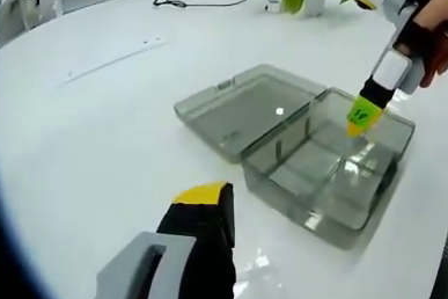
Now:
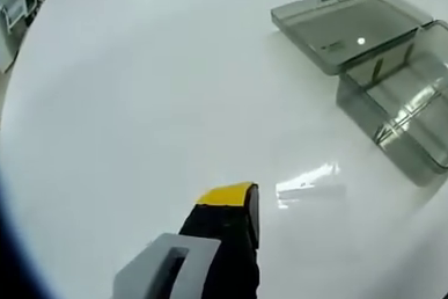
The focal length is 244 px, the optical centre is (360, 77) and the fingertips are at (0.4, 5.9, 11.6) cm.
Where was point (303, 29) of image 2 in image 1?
[205, 121]
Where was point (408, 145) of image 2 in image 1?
[322, 216]
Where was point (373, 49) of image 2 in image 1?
[269, 131]
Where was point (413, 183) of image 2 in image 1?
[339, 249]
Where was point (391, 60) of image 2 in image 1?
[291, 138]
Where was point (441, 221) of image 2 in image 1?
[377, 278]
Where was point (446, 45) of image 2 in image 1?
[342, 111]
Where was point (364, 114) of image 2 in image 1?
[273, 197]
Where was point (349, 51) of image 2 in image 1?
[247, 138]
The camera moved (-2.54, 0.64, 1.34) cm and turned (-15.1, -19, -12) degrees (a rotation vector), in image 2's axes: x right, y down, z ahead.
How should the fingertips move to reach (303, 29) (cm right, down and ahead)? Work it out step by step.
In image 1: (205, 121)
Lens distortion: too large to triangulate
Depth: about 24.6 cm
Right of the camera: about -5.9 cm
Down from the camera: about -5.0 cm
Offset = (right, down, depth) - fingertips = (-5.9, -5.0, 24.6) - (0.4, 5.9, 11.6) = (-6.3, -10.9, 13.0) cm
Between the fingers? no
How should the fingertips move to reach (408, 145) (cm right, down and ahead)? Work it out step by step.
In image 1: (322, 216)
Lens distortion: too large to triangulate
Depth: about 16.6 cm
Right of the camera: about 3.3 cm
Down from the camera: about 4.8 cm
Offset = (right, down, depth) - fingertips = (3.3, 4.8, 16.6) - (0.4, 5.9, 11.6) = (2.9, -1.1, 5.0) cm
Between the fingers? no
